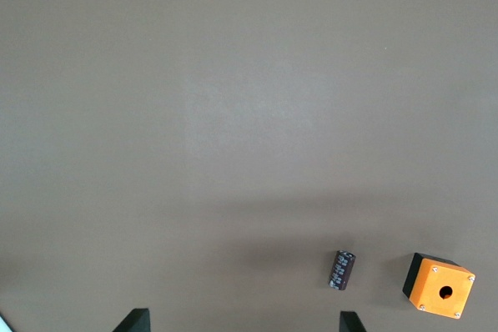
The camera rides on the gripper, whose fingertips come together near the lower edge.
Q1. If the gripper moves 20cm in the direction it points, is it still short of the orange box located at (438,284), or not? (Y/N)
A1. Y.

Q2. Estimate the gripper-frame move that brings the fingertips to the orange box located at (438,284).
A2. Right: 279mm, then down: 108mm, then forward: 325mm.

